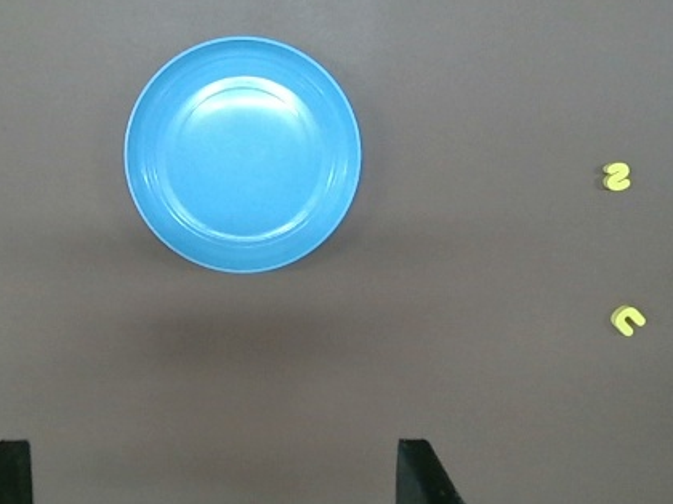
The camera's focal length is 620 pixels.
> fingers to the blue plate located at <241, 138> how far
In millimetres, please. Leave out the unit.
390
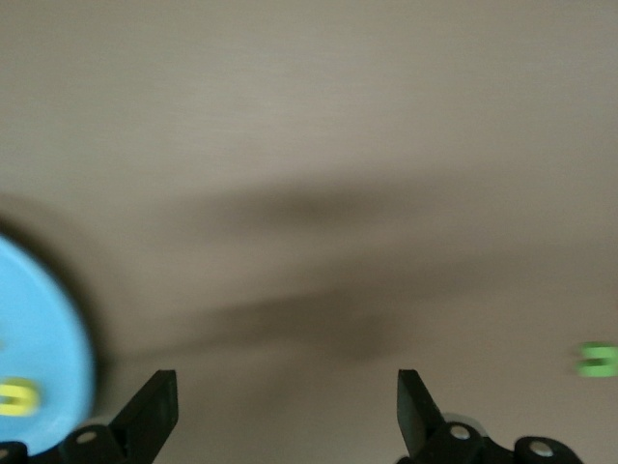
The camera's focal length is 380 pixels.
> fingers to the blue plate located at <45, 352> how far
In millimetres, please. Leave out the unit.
171
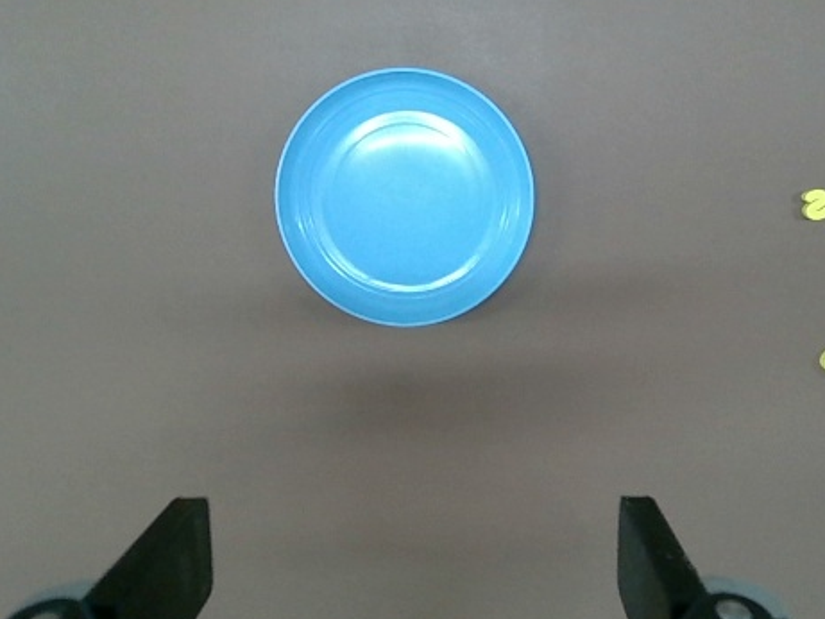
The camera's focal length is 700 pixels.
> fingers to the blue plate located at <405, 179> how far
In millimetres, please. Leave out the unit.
398
